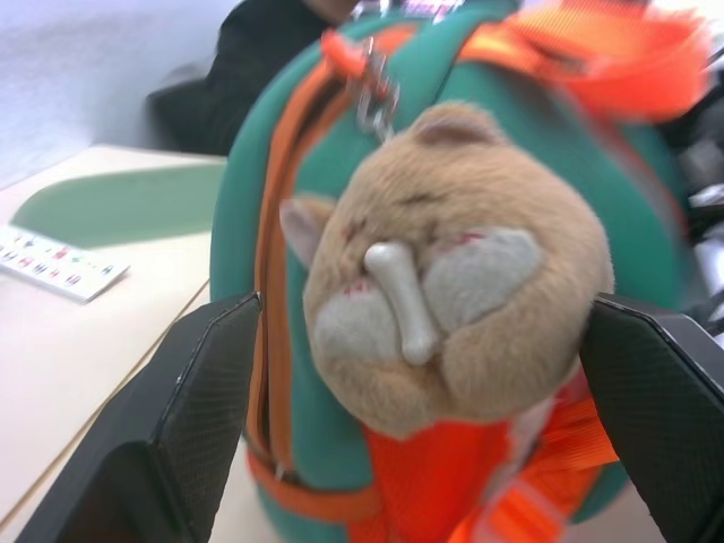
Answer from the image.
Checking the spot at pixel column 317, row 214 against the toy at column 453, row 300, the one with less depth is the toy at column 453, row 300.
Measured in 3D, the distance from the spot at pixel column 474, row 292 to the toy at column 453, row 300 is 4 millimeters.
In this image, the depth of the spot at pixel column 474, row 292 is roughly 86 millimeters.
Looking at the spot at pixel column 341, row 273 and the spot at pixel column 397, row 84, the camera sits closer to the spot at pixel column 341, row 273.
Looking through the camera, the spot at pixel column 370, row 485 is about 150 millimeters away.
